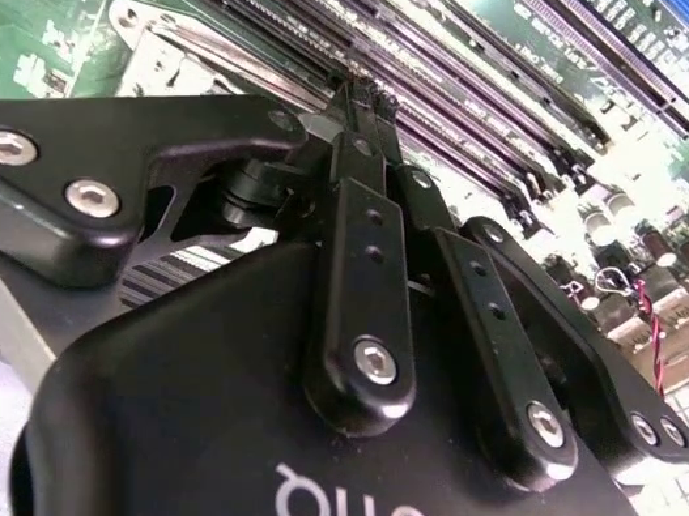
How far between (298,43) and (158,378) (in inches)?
4.15

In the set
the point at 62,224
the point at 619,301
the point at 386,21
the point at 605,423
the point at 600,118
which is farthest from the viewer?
the point at 619,301

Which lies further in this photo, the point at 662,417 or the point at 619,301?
the point at 619,301

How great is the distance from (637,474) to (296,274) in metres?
0.070

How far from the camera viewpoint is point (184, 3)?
0.131m

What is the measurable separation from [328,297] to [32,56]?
12.1 centimetres

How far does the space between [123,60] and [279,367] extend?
4.39 inches

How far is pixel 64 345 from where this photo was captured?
0.220ft

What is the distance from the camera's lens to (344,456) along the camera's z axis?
2.59 inches

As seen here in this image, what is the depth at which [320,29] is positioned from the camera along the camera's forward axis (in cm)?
13.5

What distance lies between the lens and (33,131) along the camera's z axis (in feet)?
0.252

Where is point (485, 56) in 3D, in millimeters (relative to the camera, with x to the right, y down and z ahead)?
(38, -55, 141)

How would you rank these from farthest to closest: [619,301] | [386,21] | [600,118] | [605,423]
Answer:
[619,301] > [600,118] > [386,21] > [605,423]

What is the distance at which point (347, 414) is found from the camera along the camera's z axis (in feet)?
0.218

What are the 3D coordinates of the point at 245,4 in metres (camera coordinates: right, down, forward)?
(-0.026, -0.065, 0.131)

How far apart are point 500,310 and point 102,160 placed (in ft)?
0.241

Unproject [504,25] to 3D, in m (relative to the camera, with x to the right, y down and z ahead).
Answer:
(0.042, -0.062, 0.138)

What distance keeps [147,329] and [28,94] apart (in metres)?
0.120

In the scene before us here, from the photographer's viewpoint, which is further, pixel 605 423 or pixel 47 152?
pixel 605 423

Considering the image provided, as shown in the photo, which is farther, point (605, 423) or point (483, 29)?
point (483, 29)

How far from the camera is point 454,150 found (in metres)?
0.160

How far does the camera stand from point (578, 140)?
5.82 inches

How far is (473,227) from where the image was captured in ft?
0.430
